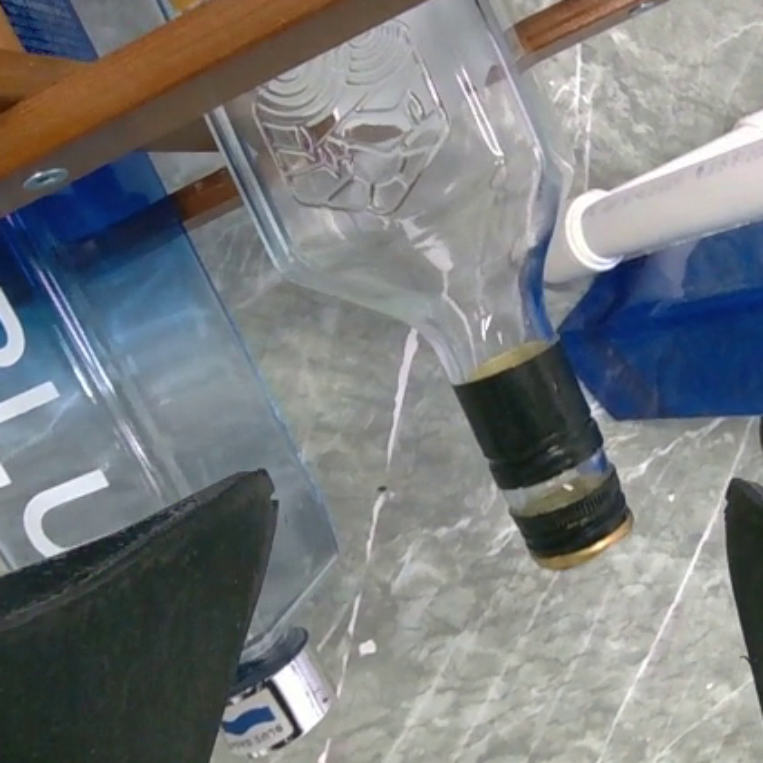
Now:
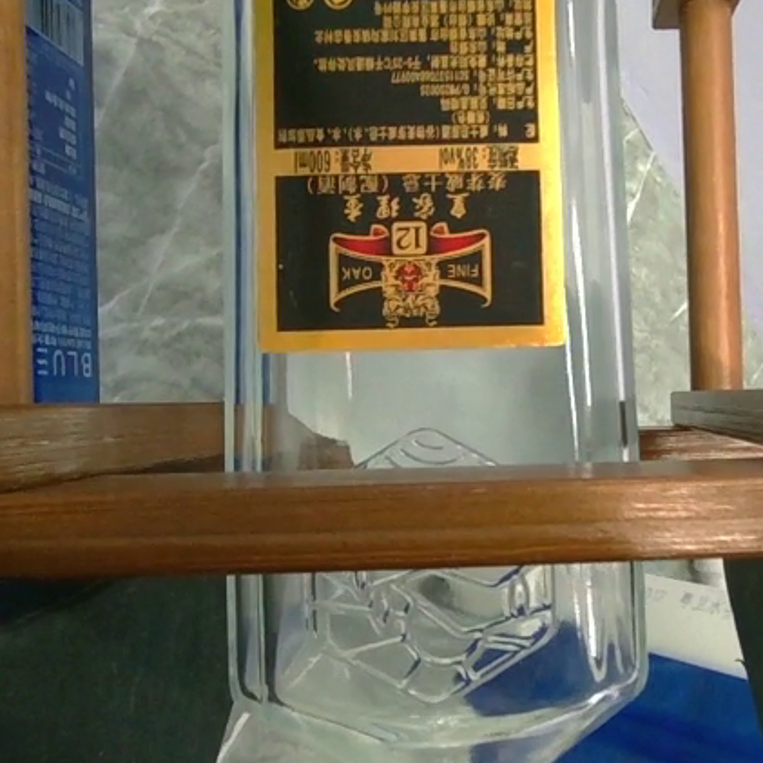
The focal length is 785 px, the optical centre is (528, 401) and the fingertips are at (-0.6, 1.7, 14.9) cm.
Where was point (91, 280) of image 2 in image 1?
[85, 40]
